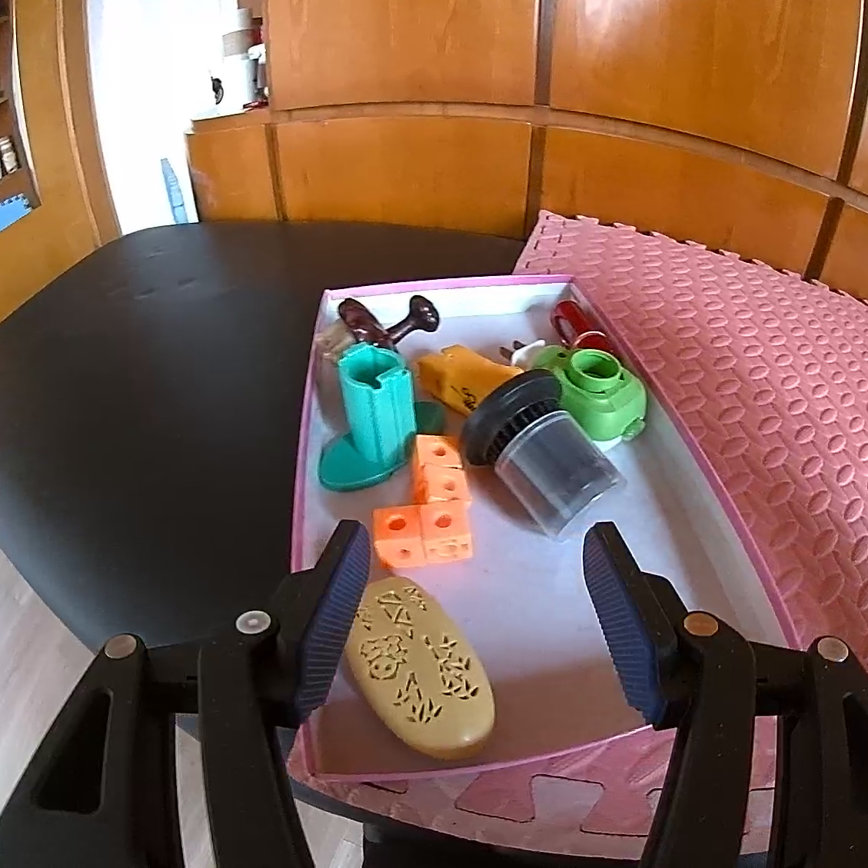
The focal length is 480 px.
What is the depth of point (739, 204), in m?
0.469
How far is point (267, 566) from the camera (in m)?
0.220
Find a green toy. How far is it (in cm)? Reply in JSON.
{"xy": [608, 400], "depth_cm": 23.3}
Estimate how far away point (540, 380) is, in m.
0.210
